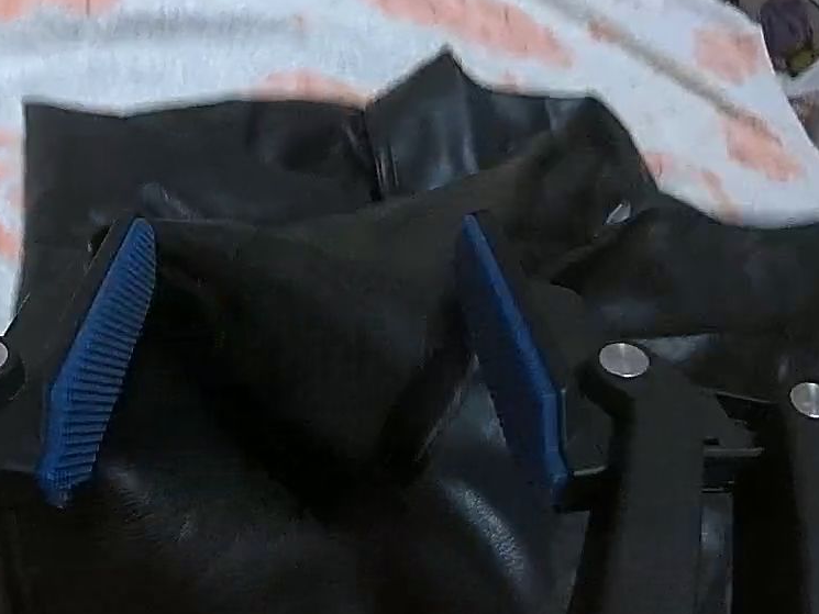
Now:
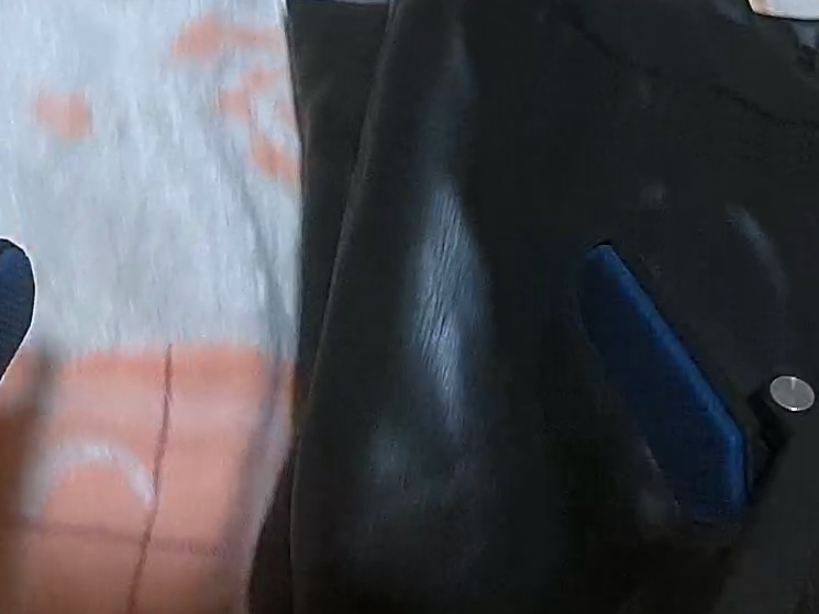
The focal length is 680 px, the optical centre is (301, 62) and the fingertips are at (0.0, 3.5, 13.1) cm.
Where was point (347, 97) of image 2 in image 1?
[71, 186]
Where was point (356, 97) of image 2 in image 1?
[81, 186]
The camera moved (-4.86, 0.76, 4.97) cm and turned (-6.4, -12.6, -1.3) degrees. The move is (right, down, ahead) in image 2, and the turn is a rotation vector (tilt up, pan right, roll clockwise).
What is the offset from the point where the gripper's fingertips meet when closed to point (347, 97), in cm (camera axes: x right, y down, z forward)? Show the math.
Same point in image 1: (71, 186)
Lens distortion: too large to triangulate
Estimated depth ≈ 18.9 cm
Right of the camera = (x - centre x) * depth / focal length = (347 - 301) * 18.9 / 680 = 1.3 cm
Down from the camera = (y - centre y) * depth / focal length = (97 - 62) * 18.9 / 680 = 1.0 cm
Offset = (right, down, depth) - fingertips = (1.3, 1.0, 18.9) - (0.0, 3.5, 13.1) = (1.3, -2.5, 5.8) cm
Would closing now pinch that exact spot? no
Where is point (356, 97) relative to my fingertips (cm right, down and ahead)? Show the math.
Same point in image 1: (81, 186)
Lens distortion: too large to triangulate
Estimated depth ≈ 18.9 cm
Right of the camera = (x - centre x) * depth / focal length = (356 - 301) * 18.9 / 680 = 1.5 cm
Down from the camera = (y - centre y) * depth / focal length = (97 - 62) * 18.9 / 680 = 1.0 cm
Offset = (right, down, depth) - fingertips = (1.5, 1.0, 18.9) - (0.0, 3.5, 13.1) = (1.5, -2.5, 5.8) cm
Would closing now pinch that exact spot? no
